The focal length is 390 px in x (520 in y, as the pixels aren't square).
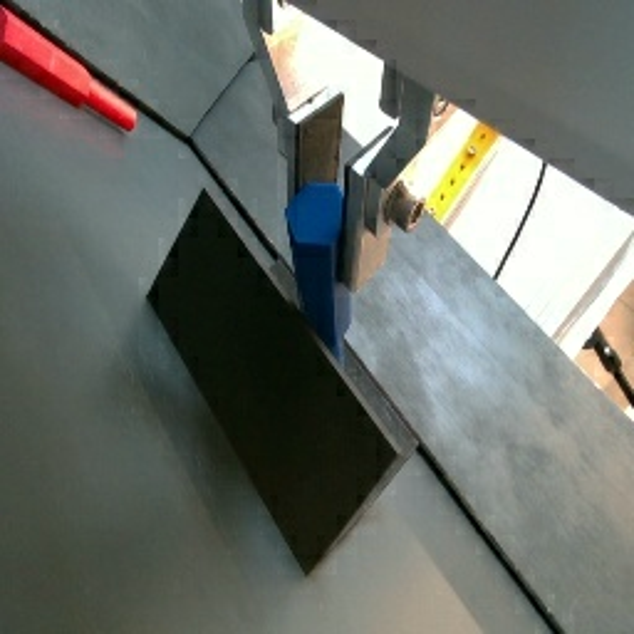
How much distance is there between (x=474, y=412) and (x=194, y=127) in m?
0.416

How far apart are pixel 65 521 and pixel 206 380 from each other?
0.254 feet

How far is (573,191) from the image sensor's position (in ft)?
1.662

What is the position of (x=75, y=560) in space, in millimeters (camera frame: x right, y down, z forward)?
(-53, 41, 87)

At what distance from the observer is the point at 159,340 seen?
0.553 ft

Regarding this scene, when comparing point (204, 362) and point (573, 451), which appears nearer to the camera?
point (204, 362)

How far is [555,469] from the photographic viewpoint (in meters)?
0.353

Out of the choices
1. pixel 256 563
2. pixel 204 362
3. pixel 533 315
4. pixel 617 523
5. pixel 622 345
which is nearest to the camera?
pixel 256 563

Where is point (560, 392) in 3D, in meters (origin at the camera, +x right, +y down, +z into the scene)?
(0.256, 0.056, 0.392)

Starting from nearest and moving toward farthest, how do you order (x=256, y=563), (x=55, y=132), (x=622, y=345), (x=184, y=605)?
(x=184, y=605) → (x=256, y=563) → (x=55, y=132) → (x=622, y=345)

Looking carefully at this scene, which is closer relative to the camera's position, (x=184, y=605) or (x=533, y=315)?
(x=184, y=605)

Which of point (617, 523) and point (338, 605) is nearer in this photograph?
point (338, 605)

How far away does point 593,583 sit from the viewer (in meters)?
0.312

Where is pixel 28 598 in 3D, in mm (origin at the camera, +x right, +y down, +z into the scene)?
(-56, 42, 77)

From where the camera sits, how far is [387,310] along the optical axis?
0.410m

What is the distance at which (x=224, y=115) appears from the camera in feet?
1.721

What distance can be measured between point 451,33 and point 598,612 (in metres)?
0.377

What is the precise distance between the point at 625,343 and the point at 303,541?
11.371ft

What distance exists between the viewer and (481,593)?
24.6cm

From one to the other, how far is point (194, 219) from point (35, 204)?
0.067 m

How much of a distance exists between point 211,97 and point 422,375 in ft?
1.276

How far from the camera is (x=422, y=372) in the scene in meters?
0.381

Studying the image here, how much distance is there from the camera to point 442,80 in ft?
0.227
